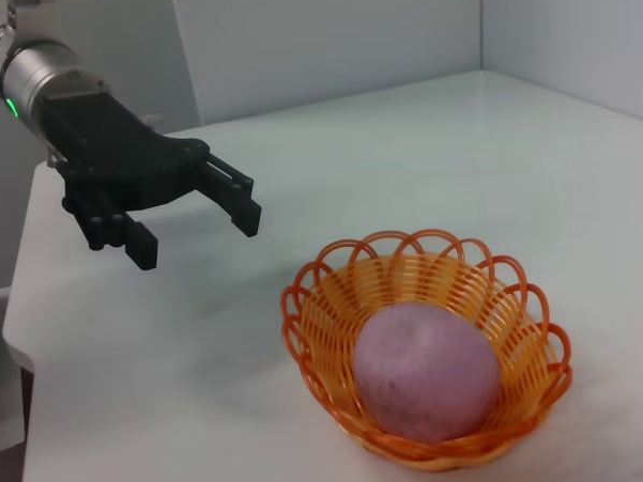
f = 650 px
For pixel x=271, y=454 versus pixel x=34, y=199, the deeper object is pixel x=34, y=199.
